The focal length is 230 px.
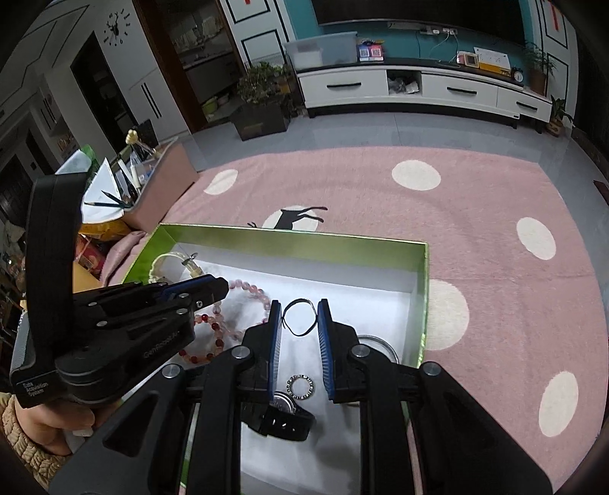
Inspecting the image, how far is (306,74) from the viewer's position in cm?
125.6

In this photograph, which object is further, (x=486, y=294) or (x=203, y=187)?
(x=203, y=187)

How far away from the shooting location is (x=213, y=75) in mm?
2388

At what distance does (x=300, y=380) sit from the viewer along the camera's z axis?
0.171 metres

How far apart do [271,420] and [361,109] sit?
176.4cm

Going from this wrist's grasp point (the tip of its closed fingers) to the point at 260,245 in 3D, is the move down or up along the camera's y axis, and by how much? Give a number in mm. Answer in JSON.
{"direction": "up", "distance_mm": 38}

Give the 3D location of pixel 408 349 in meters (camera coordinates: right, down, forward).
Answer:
(0.074, 0.071, 0.138)

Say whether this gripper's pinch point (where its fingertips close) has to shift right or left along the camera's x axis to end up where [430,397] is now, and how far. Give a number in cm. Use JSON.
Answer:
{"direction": "right", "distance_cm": 3.9}

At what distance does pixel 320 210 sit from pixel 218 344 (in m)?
0.195

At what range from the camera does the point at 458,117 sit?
1.211 metres

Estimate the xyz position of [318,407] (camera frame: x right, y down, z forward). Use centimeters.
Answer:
(1.4, 12.7, 15.4)

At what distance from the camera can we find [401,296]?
0.632 feet

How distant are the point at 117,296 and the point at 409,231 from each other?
278 mm

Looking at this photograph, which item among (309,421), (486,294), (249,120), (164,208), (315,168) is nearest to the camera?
(309,421)

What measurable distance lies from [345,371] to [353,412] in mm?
114

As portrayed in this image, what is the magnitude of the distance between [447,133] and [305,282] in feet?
4.792

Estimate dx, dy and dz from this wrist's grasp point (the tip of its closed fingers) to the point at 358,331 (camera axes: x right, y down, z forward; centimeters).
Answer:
(4.8, 3.5, 5.7)

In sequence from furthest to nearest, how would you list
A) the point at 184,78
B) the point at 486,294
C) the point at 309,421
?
the point at 184,78, the point at 486,294, the point at 309,421

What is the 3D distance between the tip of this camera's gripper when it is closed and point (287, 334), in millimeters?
85

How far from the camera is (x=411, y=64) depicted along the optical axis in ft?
3.391

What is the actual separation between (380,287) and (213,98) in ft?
10.883

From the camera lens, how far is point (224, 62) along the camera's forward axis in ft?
8.166

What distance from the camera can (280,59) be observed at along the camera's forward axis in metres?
1.416

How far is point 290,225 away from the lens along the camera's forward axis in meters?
0.289

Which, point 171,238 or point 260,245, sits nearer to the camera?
point 260,245

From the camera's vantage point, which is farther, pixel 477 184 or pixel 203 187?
pixel 203 187

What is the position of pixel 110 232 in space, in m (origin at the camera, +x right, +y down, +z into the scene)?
(-0.372, -0.028, 0.344)
